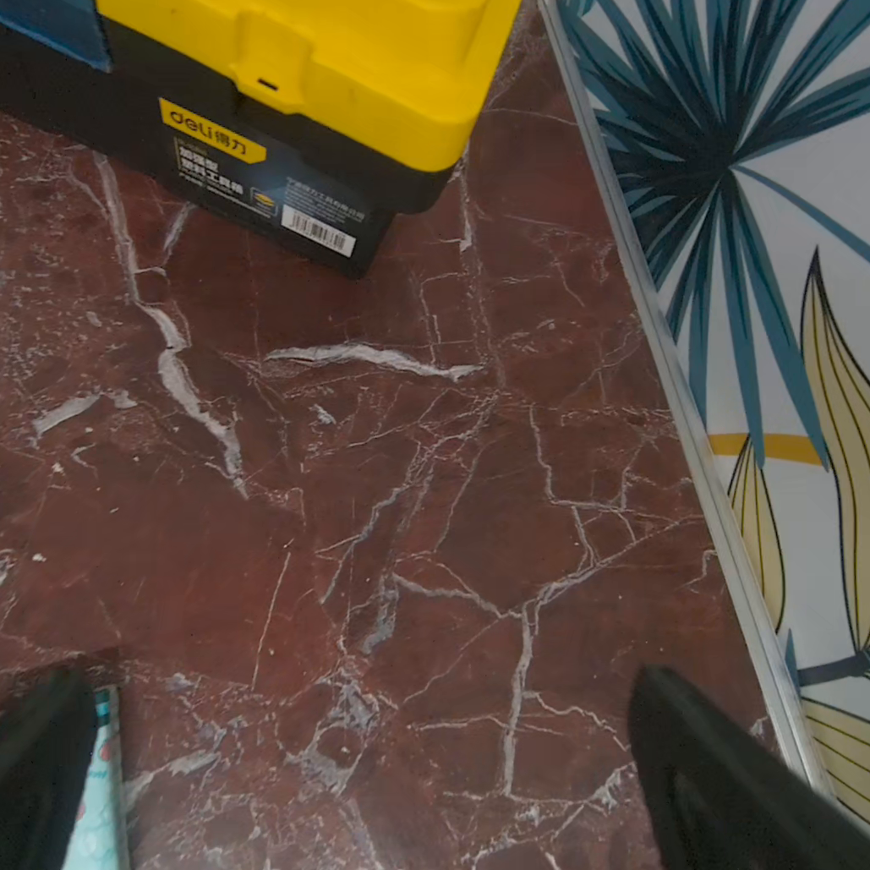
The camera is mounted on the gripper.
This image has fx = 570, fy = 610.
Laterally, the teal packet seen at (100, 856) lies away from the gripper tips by 10 cm left.
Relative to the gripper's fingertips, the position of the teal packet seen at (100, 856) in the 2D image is lower.
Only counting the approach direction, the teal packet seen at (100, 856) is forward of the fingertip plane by 6 cm.
